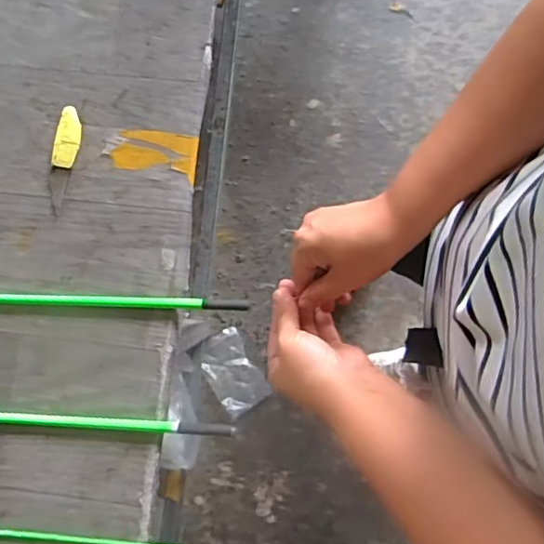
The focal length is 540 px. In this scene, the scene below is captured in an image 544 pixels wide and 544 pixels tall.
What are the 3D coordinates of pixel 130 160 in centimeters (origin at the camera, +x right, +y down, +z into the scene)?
(-13.2, -10.4, 48.4)

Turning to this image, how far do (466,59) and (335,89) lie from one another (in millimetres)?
313

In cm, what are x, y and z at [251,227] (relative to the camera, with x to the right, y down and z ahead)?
(-5.0, -10.9, 127.6)

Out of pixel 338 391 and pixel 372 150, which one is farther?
pixel 372 150

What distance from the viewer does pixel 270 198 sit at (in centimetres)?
127.5

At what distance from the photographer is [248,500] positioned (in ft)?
4.002

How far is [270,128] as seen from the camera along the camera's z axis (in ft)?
4.187

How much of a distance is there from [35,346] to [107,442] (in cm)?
10.3

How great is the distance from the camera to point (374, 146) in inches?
49.85

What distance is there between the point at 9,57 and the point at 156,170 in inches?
7.46

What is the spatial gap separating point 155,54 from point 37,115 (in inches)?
5.05

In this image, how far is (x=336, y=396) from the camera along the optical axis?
0.404 meters

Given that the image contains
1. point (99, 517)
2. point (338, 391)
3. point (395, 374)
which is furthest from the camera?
point (395, 374)

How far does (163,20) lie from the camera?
0.497m

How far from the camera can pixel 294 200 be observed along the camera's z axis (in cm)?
127.9

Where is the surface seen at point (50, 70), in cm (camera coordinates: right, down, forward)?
(-21.6, -19.6, 48.7)

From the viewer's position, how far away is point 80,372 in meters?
0.467

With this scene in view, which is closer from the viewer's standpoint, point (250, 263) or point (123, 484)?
point (123, 484)

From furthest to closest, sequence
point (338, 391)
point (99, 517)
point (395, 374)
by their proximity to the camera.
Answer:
point (395, 374), point (99, 517), point (338, 391)

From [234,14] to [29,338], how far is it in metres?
0.882

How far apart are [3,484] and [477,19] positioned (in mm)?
1325

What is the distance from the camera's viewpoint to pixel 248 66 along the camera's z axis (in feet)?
4.159

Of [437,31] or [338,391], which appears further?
[437,31]
